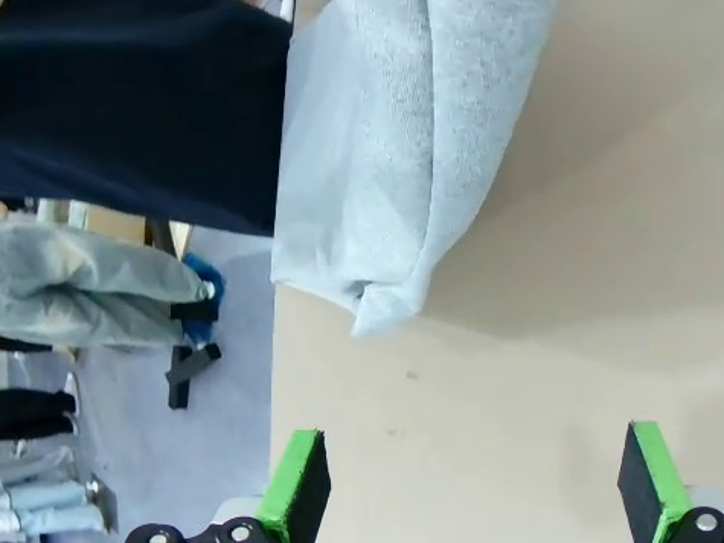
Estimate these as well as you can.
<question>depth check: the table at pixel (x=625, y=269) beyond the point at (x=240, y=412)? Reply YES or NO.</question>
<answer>NO</answer>
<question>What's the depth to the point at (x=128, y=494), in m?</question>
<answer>2.666 metres</answer>
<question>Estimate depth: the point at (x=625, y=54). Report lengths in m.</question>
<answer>0.360 metres</answer>
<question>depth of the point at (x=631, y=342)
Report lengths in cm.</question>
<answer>35.5 centimetres</answer>
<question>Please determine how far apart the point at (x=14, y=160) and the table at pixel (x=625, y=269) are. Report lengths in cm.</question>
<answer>52.8 centimetres</answer>
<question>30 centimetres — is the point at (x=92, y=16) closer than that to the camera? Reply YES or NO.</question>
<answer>NO</answer>
